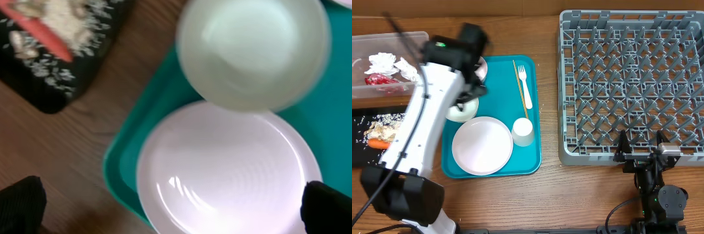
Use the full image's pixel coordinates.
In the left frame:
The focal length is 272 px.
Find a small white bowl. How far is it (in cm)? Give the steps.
Location: (228, 175)
Edge pixels: (136, 173), (319, 173)
Size in pixels = 319 - 136 = 183 px
Real size ≈ 18.3 cm
Depth = focal length * real size / size in pixels = 272 * 18.3 / 183 = 27.2 cm
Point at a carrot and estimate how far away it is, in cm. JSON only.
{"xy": [33, 22], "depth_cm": 29.3}
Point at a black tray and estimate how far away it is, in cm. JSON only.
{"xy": [86, 71], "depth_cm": 30.8}
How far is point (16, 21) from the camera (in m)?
0.30
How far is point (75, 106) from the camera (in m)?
0.33
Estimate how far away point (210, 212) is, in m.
0.30
